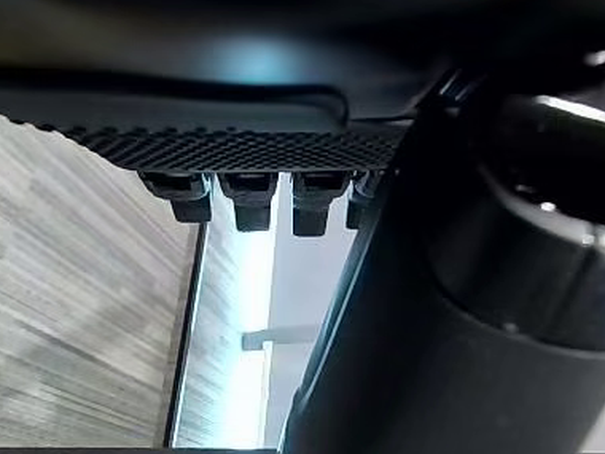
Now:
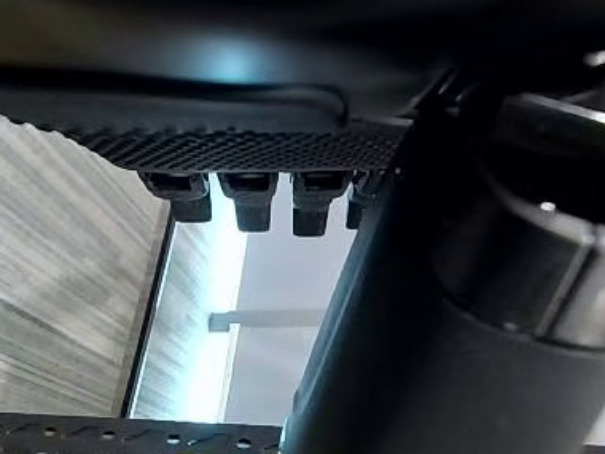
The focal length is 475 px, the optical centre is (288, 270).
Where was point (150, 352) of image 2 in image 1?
[188, 376]
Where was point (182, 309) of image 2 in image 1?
[215, 331]
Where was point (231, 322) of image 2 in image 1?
[264, 340]
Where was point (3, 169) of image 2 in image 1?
[42, 209]
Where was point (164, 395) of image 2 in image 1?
[204, 417]
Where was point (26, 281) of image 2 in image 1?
[69, 315]
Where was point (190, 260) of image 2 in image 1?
[219, 280]
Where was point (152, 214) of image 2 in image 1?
[180, 239]
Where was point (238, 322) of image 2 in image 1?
[270, 340]
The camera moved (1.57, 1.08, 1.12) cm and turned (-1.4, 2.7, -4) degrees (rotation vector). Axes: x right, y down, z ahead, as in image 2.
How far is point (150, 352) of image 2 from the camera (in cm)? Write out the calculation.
Match in image 1: (188, 376)
Lens distortion: small
Without the rotation = (188, 376) rotated by (1.4, -2.7, 4) degrees = (158, 357)
Shift in x = 158 - 150 = 8 px, too small to triangulate
Depth ≈ 104.5 cm
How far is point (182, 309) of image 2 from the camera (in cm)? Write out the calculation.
Match in image 1: (215, 331)
Lens distortion: small
Without the rotation = (215, 331) rotated by (1.4, -2.7, 4) degrees = (188, 314)
Shift in x = 188 - 182 = 6 px, too small to triangulate
Depth ≈ 115.1 cm
